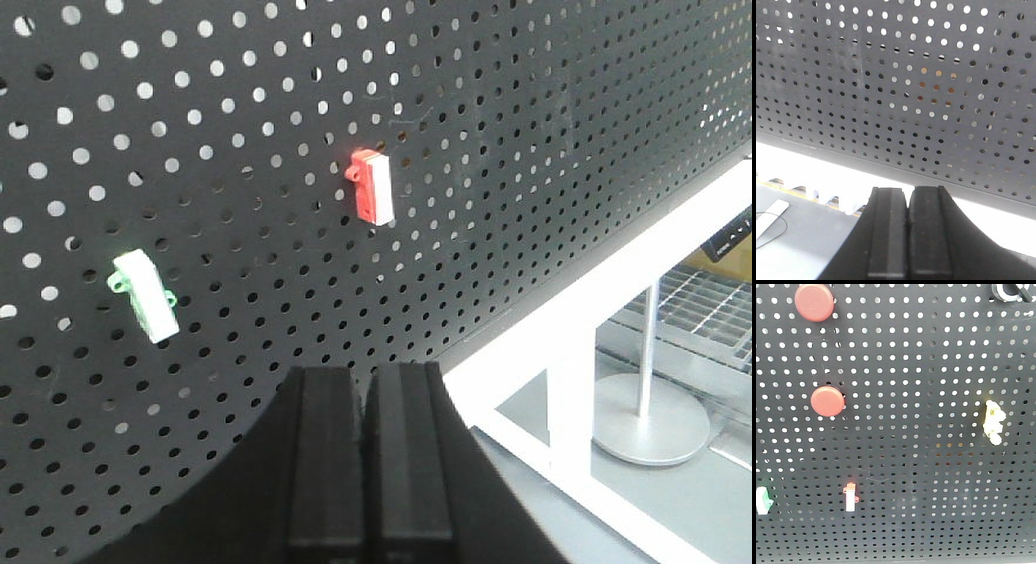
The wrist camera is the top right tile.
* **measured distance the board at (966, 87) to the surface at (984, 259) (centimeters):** 26
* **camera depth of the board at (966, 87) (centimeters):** 30
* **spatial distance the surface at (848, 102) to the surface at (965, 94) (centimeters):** 14
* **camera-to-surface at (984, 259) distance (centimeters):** 7
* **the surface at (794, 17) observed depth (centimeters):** 33
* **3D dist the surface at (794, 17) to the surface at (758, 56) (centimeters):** 8
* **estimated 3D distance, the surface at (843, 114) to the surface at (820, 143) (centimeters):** 6
